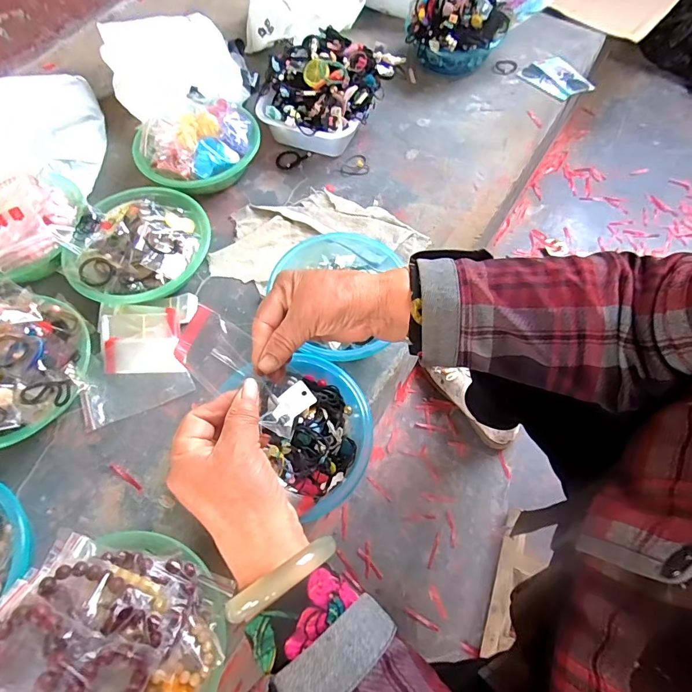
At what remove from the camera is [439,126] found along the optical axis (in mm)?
925

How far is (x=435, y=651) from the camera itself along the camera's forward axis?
65.8 centimetres

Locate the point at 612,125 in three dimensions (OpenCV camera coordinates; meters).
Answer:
(0.760, -0.630, 1.188)

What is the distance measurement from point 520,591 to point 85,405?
636mm

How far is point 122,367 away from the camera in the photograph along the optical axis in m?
0.66

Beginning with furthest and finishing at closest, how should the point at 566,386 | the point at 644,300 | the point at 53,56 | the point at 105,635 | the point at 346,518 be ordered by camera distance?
the point at 53,56
the point at 346,518
the point at 105,635
the point at 566,386
the point at 644,300

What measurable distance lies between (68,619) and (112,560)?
81mm

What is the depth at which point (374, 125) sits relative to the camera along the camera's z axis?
917 millimetres

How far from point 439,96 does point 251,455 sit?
1005mm

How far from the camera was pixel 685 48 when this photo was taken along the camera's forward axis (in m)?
1.22

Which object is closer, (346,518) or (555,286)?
(555,286)

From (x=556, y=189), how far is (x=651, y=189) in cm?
24.7

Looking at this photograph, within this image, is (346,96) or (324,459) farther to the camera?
(346,96)

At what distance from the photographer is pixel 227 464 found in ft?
0.85

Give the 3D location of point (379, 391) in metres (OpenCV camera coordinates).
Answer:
(0.053, 0.073, 0.662)

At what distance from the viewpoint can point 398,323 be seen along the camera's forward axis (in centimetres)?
33.7

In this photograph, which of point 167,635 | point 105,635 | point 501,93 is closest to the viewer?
point 105,635

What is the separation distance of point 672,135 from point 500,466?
43.27 inches

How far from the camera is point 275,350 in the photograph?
31.8 cm

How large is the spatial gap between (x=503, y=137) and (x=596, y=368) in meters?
0.77

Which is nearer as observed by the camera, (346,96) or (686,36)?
(346,96)

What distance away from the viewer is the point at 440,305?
0.31m

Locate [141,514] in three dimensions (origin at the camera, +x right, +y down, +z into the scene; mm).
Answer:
(-287, 236, 583)
